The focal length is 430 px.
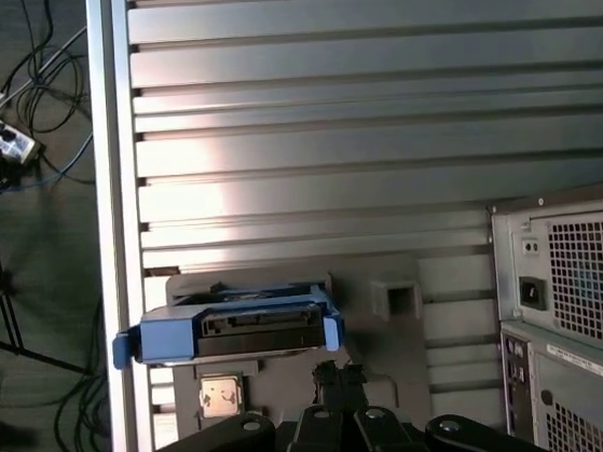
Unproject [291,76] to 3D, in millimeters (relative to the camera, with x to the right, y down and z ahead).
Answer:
(-8, -133, 380)

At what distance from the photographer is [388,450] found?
0.302ft

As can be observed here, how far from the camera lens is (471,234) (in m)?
0.375

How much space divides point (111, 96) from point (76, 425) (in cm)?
115.7

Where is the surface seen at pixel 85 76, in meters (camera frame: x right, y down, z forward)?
(-0.617, -0.429, 1.226)

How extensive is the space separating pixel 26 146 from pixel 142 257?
3.496 ft

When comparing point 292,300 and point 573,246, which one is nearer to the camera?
point 292,300

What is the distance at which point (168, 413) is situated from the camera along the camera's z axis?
1.214ft

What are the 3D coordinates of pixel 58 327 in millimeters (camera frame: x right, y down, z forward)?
(-685, 286, 1201)

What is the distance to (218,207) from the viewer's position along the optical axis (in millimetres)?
376

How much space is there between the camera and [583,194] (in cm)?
24.5

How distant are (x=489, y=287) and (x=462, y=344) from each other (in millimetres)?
56

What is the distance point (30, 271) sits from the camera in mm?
1205

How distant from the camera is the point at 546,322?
317 millimetres

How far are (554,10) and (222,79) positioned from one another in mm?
306

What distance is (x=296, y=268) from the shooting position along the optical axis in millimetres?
371

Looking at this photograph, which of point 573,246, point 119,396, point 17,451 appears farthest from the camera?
point 17,451

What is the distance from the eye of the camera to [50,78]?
122.6 cm

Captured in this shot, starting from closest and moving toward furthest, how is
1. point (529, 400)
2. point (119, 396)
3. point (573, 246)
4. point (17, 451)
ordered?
1. point (573, 246)
2. point (529, 400)
3. point (119, 396)
4. point (17, 451)

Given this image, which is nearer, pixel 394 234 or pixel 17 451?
pixel 394 234

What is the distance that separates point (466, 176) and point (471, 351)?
155 mm

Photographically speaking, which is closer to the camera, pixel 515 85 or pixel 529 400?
pixel 529 400

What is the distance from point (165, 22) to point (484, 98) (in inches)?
11.54
